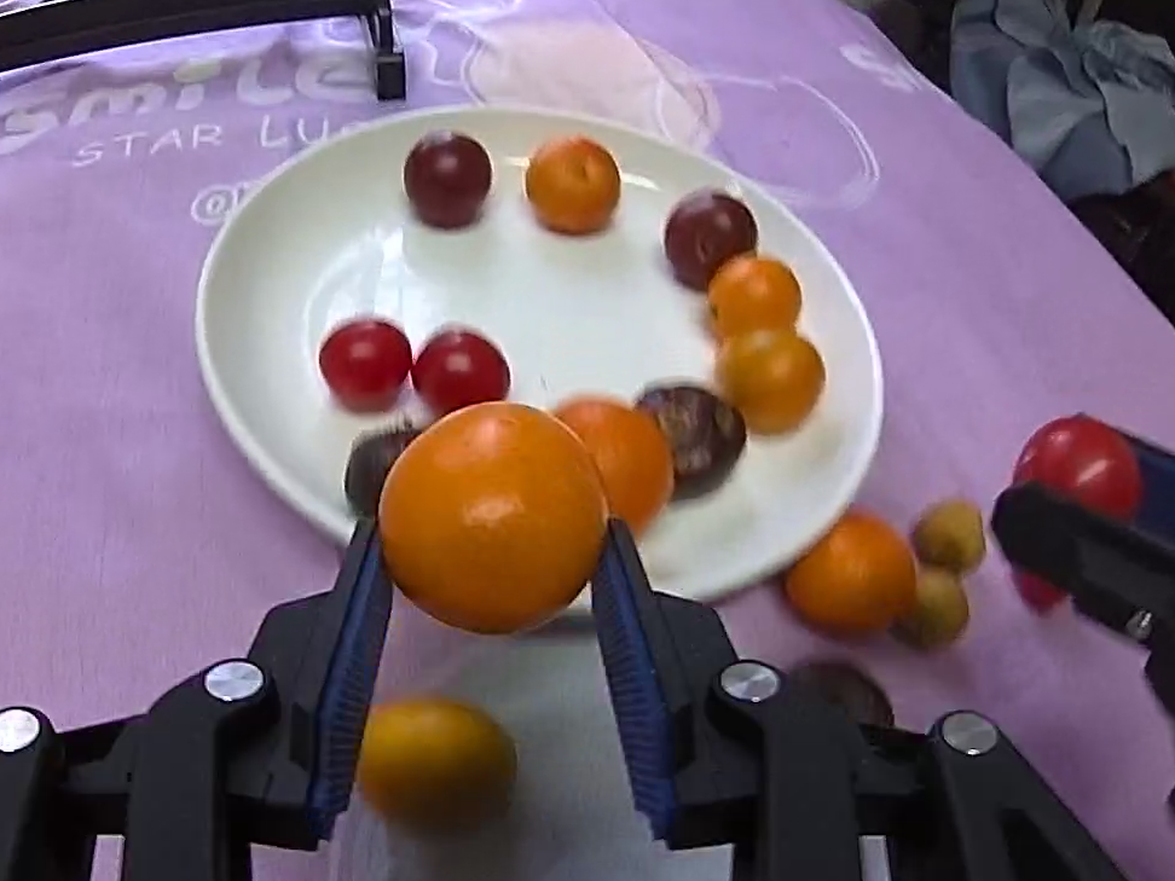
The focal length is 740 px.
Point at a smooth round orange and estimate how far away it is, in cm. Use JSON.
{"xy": [496, 499], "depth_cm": 10.2}
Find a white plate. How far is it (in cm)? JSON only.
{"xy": [328, 242], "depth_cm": 30.4}
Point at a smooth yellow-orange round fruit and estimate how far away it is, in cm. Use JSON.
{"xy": [435, 760], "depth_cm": 15.7}
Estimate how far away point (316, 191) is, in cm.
30.7
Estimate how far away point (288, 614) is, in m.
0.10
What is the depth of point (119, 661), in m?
0.19
